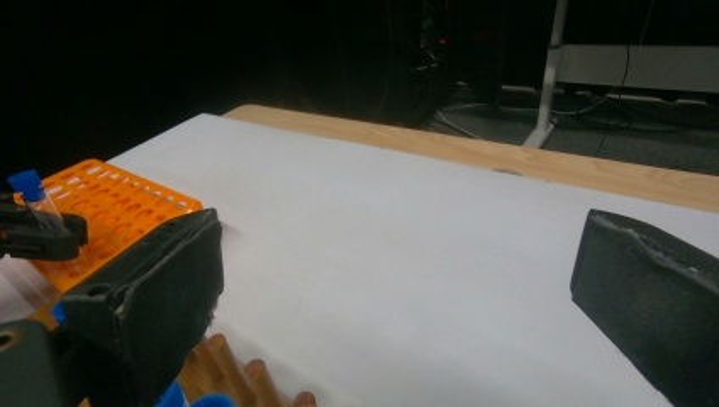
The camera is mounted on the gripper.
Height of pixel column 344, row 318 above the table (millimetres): 0
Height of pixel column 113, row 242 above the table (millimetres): 47
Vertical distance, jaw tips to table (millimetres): 158
